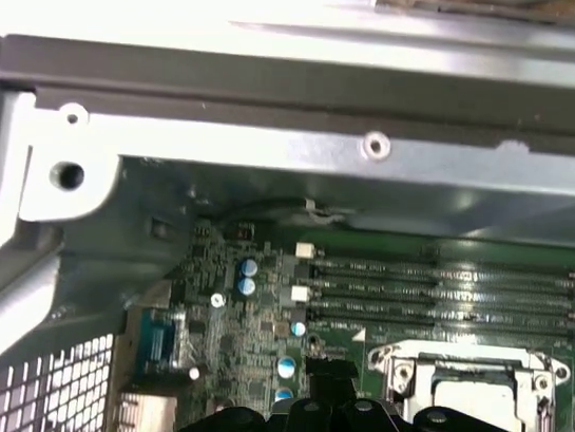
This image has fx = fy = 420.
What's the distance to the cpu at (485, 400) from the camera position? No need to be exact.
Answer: 20 centimeters
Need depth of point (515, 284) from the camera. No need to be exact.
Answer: 21 centimeters
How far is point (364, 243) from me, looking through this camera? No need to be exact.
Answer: 22 centimeters
